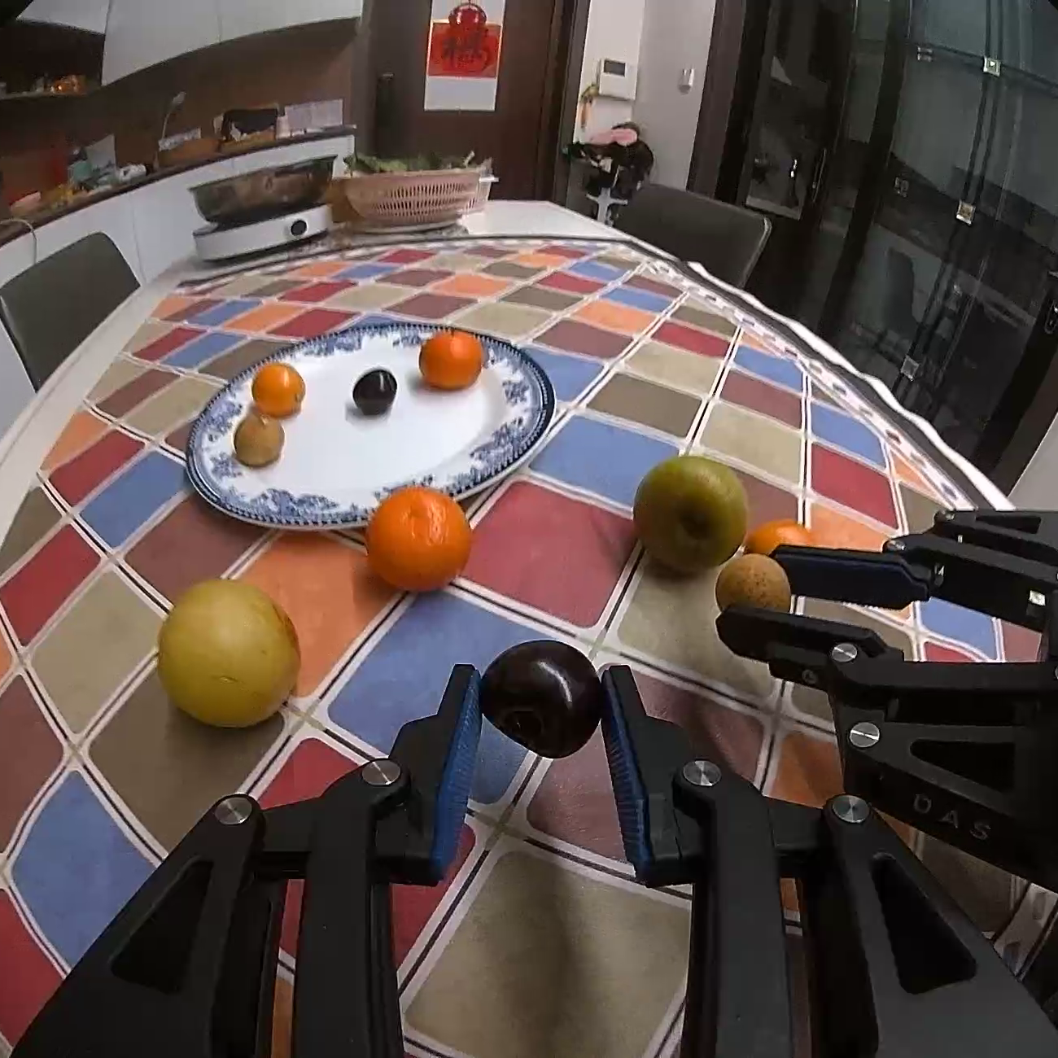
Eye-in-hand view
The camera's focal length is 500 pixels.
<question>Suppose the small orange at x=417, y=534 leans over sideways onto the tan fruit at x=751, y=578. Which side of the small orange at x=417, y=534 should be propped, right or left, camera's view?</question>
<answer>right</answer>
<question>Wedging a spacer between the tan fruit at x=751, y=578 and the small orange at x=417, y=534, should it be placed just right or left of the tan fruit at x=751, y=578 in the image?</question>
<answer>left</answer>
